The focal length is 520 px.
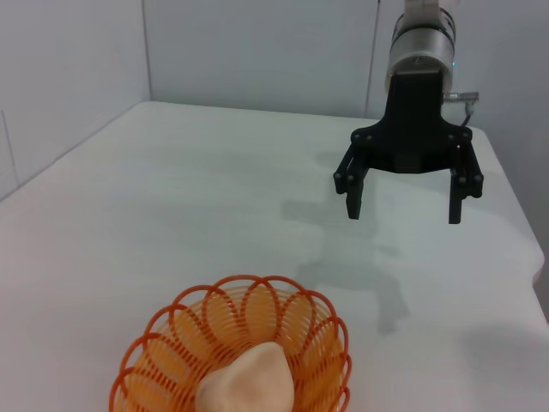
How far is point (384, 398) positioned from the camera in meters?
0.385

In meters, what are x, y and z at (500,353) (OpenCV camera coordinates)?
(0.187, 0.117, 0.425)

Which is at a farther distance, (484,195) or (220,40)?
(220,40)

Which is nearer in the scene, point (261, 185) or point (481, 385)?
point (481, 385)

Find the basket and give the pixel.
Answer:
[237,352]

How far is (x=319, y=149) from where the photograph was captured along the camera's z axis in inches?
30.40

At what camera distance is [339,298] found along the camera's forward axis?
1.568ft

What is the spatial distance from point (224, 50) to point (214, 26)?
42 millimetres

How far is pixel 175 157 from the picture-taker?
0.738 m

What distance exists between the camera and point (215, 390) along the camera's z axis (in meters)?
0.334

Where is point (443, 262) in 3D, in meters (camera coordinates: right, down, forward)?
(0.176, 0.055, 0.530)

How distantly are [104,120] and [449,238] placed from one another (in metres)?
0.538

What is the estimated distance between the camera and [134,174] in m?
0.686

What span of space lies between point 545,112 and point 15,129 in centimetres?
75.6

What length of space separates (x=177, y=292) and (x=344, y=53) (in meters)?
0.542

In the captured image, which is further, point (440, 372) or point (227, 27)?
point (227, 27)

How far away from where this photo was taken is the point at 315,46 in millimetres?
864

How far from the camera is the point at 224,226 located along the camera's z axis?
58.0cm
